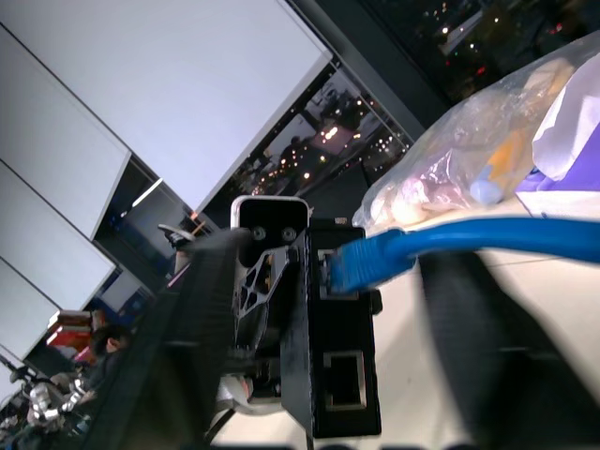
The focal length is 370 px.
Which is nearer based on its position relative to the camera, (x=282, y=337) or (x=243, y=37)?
(x=282, y=337)

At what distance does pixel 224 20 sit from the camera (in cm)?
107.8

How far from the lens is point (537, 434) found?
0.210ft

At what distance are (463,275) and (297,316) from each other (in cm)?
5.4

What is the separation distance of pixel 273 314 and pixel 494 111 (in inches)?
19.86

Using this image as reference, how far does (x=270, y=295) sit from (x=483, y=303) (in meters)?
0.067

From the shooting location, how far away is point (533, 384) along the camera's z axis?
0.065 m

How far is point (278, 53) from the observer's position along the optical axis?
3.555 feet

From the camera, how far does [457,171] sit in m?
0.455

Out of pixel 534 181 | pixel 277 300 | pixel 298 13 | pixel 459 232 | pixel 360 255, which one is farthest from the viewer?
pixel 298 13

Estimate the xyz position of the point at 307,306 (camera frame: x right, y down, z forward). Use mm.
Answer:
(3, 23, 104)

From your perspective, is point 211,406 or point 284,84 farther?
point 284,84

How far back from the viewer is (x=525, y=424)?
6.5cm

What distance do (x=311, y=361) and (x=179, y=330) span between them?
0.143ft

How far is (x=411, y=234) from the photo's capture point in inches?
3.12

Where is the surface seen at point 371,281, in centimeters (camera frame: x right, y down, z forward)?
(1.9, 1.4, 9.2)

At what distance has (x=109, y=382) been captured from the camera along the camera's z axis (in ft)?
0.219

